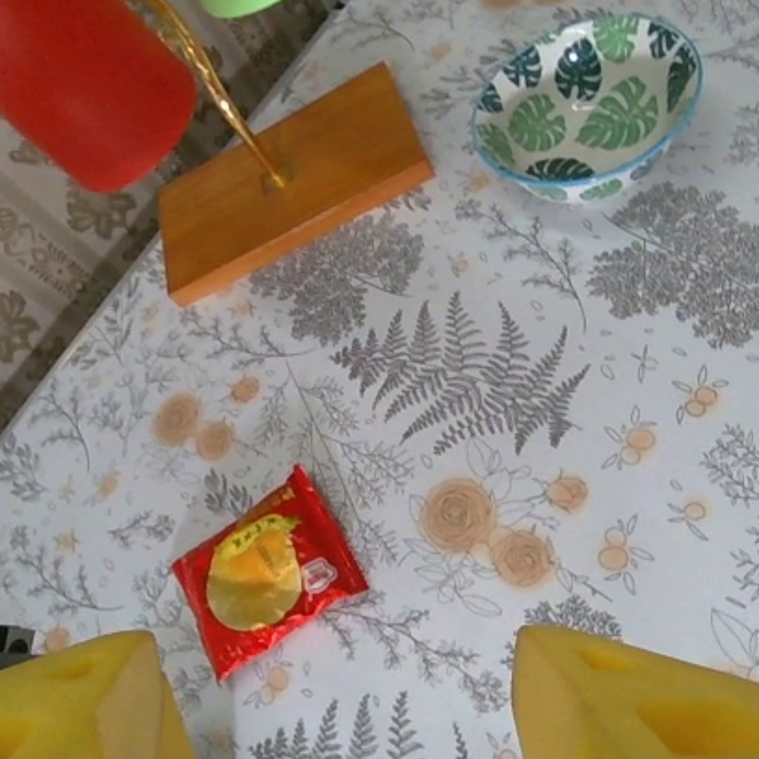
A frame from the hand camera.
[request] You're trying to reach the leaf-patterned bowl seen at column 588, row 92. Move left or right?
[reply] right
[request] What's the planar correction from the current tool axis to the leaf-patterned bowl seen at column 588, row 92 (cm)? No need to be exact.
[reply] right 16, up 5
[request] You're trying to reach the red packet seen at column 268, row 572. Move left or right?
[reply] left
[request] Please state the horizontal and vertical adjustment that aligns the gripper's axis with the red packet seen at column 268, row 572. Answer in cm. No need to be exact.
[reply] left 3, down 19
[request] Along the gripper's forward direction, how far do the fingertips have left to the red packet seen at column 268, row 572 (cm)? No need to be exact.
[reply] 25
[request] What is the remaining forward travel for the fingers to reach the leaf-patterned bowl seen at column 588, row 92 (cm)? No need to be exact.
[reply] 41
